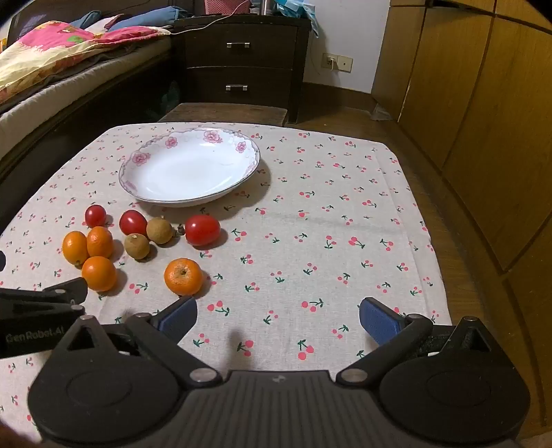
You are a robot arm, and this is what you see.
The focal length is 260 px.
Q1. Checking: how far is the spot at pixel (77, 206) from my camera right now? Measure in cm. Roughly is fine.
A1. 27 cm

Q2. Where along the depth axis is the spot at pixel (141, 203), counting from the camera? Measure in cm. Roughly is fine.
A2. 29 cm

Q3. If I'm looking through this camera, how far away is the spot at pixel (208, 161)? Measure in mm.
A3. 351 mm

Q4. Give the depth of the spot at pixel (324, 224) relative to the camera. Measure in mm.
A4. 289 mm

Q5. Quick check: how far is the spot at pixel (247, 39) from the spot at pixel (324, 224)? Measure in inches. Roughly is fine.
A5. 38 in

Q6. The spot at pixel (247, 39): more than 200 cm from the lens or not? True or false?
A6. false

